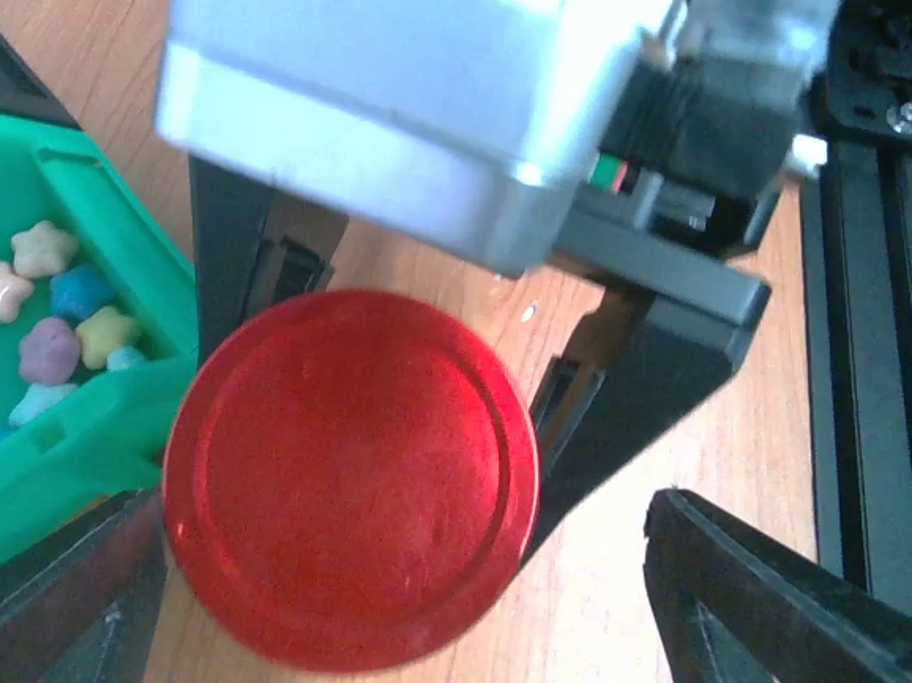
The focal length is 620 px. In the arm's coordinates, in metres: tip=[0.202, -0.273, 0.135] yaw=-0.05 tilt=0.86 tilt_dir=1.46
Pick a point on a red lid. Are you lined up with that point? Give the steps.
Red lid: pixel (349, 492)
Where the gripper would land, going straight down: (404, 531)
Offset right in the image ≈ -0.009 m
Offset up in the image ≈ 0.006 m
Image right, in the arm's axes = (cos(yaw), sin(yaw)) = (cos(-0.05), sin(-0.05)) = (0.999, -0.050)
Image up, in the arm's axes = (-sin(yaw), cos(yaw)) = (0.050, 0.999)
Move = offset right * image right + offset up * image up = -0.009 * (0.999, -0.050) + 0.006 * (0.050, 0.999) = (-0.009, 0.006) m
Target = tip + move = (0.202, -0.273) + (-0.009, 0.006) = (0.193, -0.267) m
Distance to move = sqrt((-0.009)^2 + 0.006^2) = 0.011 m
Lined up (within 0.02 m)? 0.011 < 0.02, so yes
